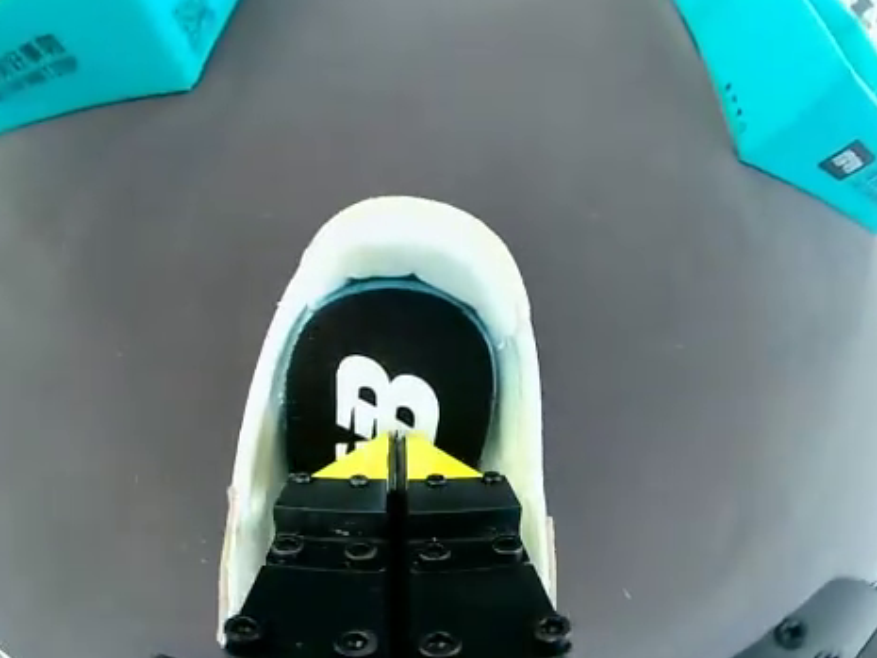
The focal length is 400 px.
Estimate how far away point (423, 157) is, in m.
0.210
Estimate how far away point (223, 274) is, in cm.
19.6
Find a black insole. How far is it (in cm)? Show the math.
Position in the image: (412, 355)
Edge pixels: (285, 381), (493, 372)
Span in the image = sqrt((493 - 285)^2 + (381 - 372)^2) = 208 px
True span: about 5.7 cm
Distance from the camera = focal length * true span / span in the image = 400 * 5.7 / 208 = 11.0 cm
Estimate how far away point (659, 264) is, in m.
0.199
